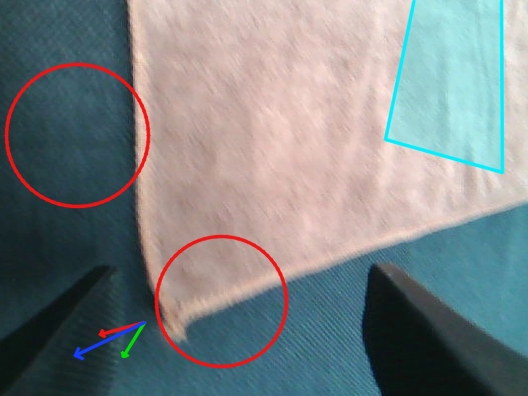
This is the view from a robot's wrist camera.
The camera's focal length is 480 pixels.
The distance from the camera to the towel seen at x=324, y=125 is 20.0 cm.
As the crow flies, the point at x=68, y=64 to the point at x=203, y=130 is 4.7 cm.
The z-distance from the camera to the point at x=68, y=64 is 12.9 cm.
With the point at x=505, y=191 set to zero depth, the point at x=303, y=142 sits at -12.3 cm.
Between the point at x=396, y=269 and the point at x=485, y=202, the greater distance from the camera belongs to the point at x=485, y=202.
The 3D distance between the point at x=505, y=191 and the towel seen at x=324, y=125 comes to 17.3 cm.
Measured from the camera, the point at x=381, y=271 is 11.4 cm away.
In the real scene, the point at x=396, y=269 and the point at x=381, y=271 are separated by 0.5 cm, point to point.
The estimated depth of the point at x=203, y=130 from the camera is 16.0 cm.
